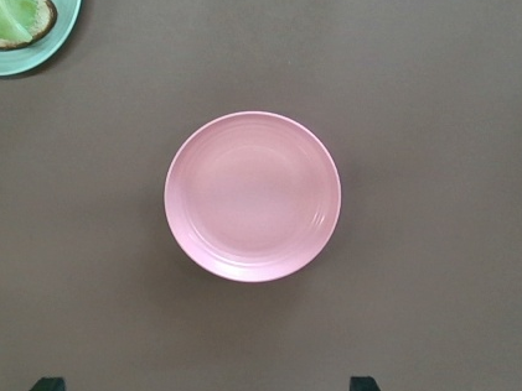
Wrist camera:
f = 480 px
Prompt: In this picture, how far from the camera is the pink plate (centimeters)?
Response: 56.0 centimeters.

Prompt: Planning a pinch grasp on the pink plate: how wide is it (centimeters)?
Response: 19.8 centimeters.

